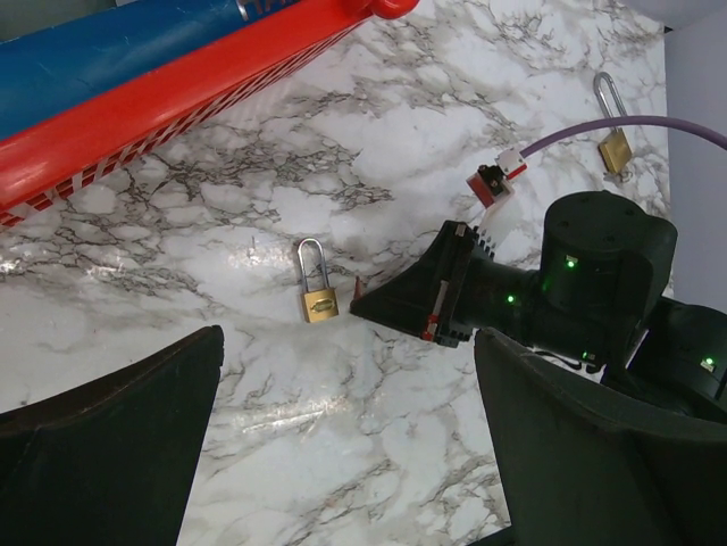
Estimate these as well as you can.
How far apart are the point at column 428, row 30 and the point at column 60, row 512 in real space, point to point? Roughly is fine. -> 52 centimeters.
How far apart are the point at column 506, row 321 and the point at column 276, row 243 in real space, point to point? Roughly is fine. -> 20 centimeters.
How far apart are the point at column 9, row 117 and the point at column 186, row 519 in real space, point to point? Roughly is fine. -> 31 centimeters.
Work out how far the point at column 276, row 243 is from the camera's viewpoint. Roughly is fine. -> 38 centimeters.
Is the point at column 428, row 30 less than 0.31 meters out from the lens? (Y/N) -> N.
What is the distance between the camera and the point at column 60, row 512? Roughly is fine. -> 7 centimeters.
